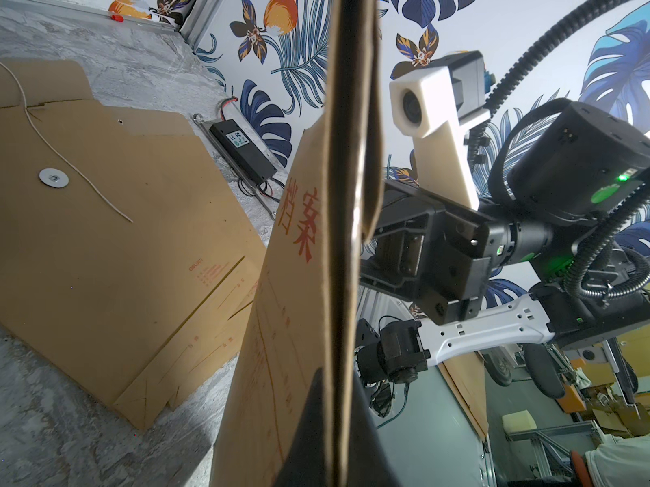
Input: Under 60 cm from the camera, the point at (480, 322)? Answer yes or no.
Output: yes
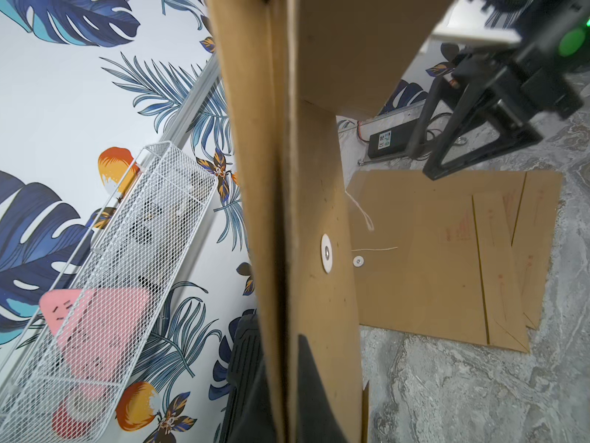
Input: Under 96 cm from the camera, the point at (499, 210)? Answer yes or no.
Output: yes
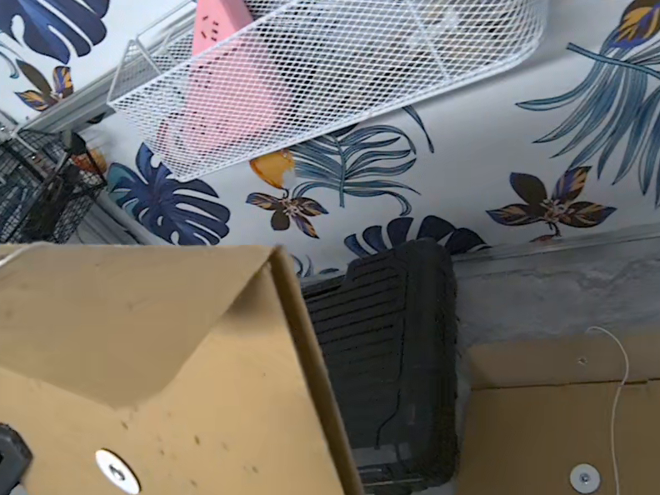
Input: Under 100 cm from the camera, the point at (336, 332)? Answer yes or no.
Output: yes
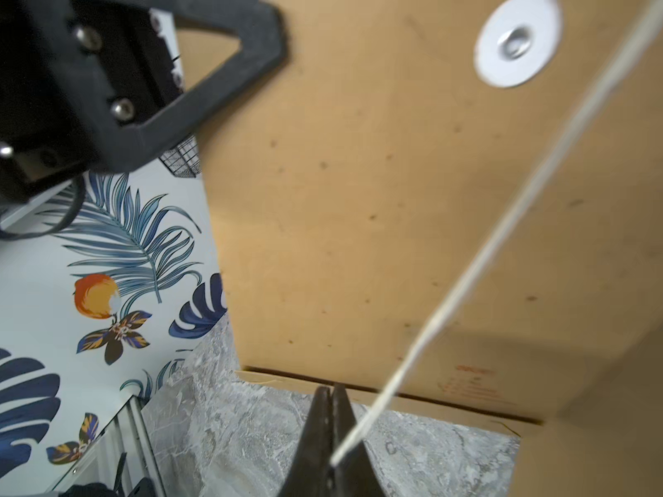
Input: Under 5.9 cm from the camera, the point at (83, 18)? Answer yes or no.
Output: no
